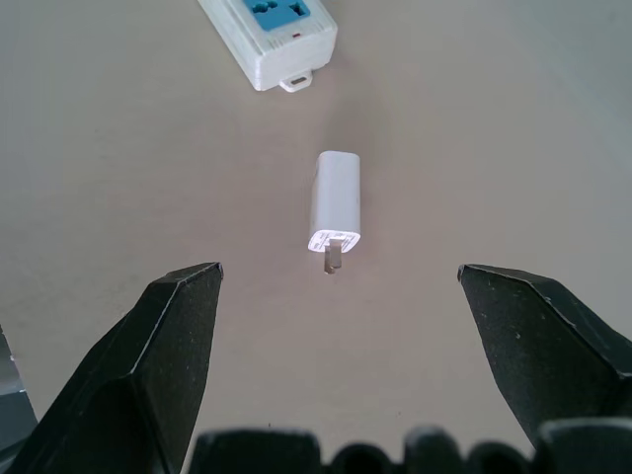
Q1. What's the distance to pixel (82, 311) from the camera position?
A1. 19.5 centimetres

Q2. Depth estimate for the white charger at (337, 201), please.
A2. 21.3 centimetres

Q3. Which is closer to the camera if you compare pixel (114, 296) and pixel (279, 107)?
A3. pixel (114, 296)

Q4. which is nearer, pixel (88, 315) or pixel (536, 413)
A4. pixel (536, 413)

